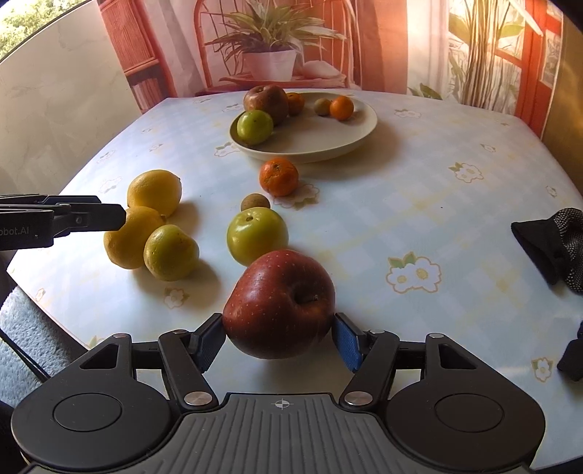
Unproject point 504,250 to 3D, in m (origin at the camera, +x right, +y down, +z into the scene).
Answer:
(0.203, -0.004, 0.185)

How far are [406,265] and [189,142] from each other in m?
0.365

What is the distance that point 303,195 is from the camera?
26.7 centimetres

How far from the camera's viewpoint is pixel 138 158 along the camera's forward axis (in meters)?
0.400

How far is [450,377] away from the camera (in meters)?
0.057

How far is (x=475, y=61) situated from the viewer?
35.7cm

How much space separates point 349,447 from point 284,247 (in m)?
0.170

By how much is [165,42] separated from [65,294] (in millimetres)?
710

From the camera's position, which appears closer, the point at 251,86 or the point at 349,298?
the point at 349,298

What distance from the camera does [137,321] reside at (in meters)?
0.208

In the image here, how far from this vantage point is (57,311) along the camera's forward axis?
228 millimetres

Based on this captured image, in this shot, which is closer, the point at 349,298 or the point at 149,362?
the point at 149,362

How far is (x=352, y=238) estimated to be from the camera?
224 mm

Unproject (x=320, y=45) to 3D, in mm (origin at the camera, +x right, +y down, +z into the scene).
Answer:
(91, -470, 474)

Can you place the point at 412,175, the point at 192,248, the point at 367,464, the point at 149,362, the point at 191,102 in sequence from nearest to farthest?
the point at 367,464, the point at 149,362, the point at 192,248, the point at 412,175, the point at 191,102

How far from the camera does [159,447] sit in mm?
40

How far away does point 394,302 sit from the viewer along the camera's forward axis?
0.183m

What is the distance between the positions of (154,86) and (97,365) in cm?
89.2

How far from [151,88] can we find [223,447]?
0.938 meters

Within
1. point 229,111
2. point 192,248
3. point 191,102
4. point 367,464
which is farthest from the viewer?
point 191,102

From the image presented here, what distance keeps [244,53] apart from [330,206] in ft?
1.831

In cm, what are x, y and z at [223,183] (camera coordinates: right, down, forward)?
(-6.5, -8.2, 30.3)

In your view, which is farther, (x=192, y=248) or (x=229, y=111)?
(x=229, y=111)
